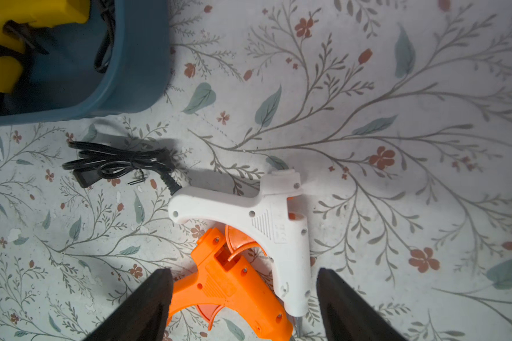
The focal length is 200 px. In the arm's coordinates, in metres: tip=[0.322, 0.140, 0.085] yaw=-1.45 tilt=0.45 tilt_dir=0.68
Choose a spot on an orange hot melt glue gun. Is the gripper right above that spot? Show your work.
Orange hot melt glue gun: at (225, 283)
Where the gripper would land: (262, 236)
Error right in the image ~ -0.030 m
Error up in the image ~ -0.043 m
Image right, in the arm's axes = (cos(yaw), sin(yaw)) = (cos(-1.45), sin(-1.45)) = (0.121, -0.993)
Image up, in the arm's axes = (-sin(yaw), cos(yaw)) = (0.993, 0.121)
Move = error right * image right + error up * image up = -0.030 * (0.121, -0.993) + (-0.043) * (0.993, 0.121) = (-0.046, 0.025) m
New position = tip + move = (0.322, 0.140) + (-0.046, 0.025) = (0.276, 0.165) m
Distance to move = sqrt((-0.046)**2 + 0.025**2) = 0.052 m
Lined up (within 0.02 m)? 0.052 >= 0.02, so no
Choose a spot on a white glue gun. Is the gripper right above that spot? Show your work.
White glue gun: at (276, 227)
Where the gripper would land: (262, 236)
Error right in the image ~ 0.010 m
Error up in the image ~ 0.006 m
Image right, in the arm's axes = (cos(yaw), sin(yaw)) = (cos(-1.45), sin(-1.45)) = (0.121, -0.993)
Image up, in the arm's axes = (-sin(yaw), cos(yaw)) = (0.993, 0.121)
Move = error right * image right + error up * image up = 0.010 * (0.121, -0.993) + 0.006 * (0.993, 0.121) = (0.007, -0.009) m
New position = tip + move = (0.322, 0.140) + (0.007, -0.009) = (0.329, 0.131) m
Distance to move = sqrt(0.007**2 + (-0.009)**2) = 0.011 m
Lined up (within 0.02 m)? 0.011 < 0.02, so yes
